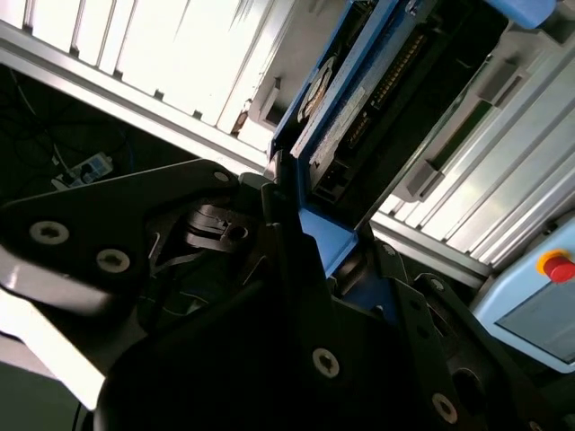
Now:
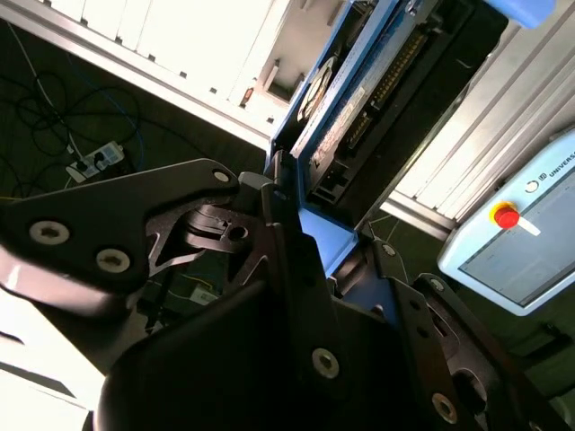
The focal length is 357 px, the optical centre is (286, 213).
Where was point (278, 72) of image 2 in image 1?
[280, 94]
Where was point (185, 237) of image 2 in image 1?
on the gripper
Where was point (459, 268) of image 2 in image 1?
[496, 322]
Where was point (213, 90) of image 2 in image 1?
[197, 114]
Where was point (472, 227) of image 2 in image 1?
[513, 276]
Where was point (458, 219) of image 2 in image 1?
[495, 264]
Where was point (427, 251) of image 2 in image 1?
hidden
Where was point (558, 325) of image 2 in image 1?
hidden
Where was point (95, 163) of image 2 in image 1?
[82, 176]
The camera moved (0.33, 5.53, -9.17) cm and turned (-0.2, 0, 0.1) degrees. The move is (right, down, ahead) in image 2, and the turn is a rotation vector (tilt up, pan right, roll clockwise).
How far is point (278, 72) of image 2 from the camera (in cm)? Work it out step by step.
In image 1: (280, 94)
Lens distortion: small
Without the rotation = (280, 94) rotated by (0.2, 0, -0.1) degrees = (280, 93)
Shift in y = 93 - 72 = 21 px
Pixels from centre = 93 - 213 = -120 px
Depth = (focal length × move down - pixels from centre × move ahead) / shift = (357 × 5.53 - (-120) × (-9.17)) / 21 = (1974.21 - 1100.4) / 21 = 873.81 / 21 = 41.6 cm
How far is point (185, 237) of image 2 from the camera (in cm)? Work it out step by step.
In image 1: it moves with the camera, so can't triangulate
Depth ≈ 10.7 cm
